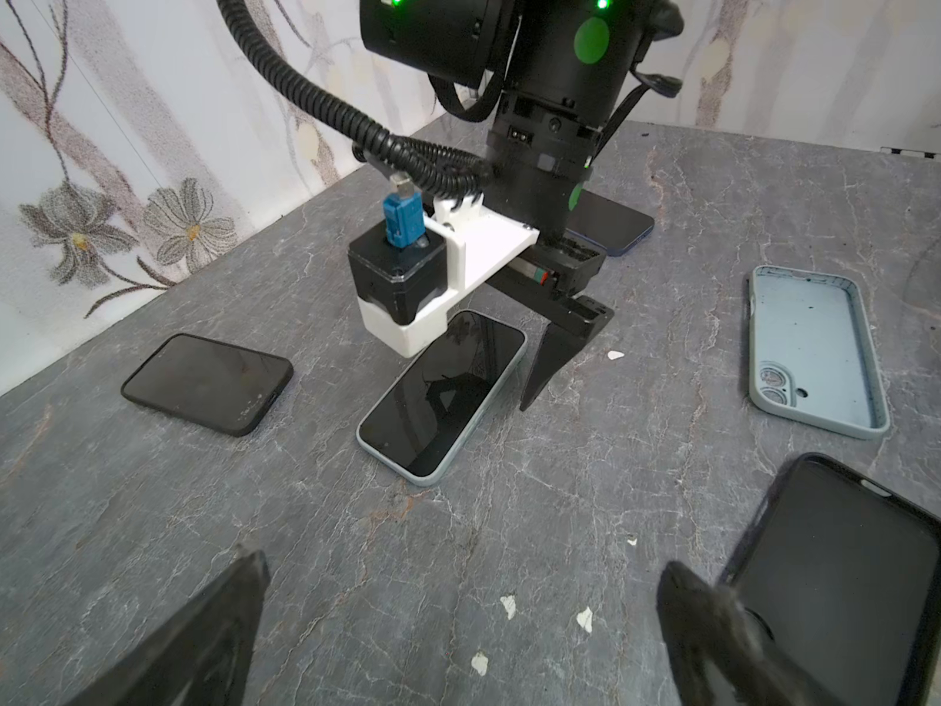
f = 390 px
Question: A puck slides from the black phone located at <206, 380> horizontally toward the left border of the image. Will it go over the image's central vertical line?
Answer: No.

Question: If the image were rotated a full 360 degrees, which side would the black phone be on, right or left?
Answer: Left.

Question: For someone looking through this camera's viewfinder, is the teal case located at <813, 361> on their left or right?
Answer: Right.

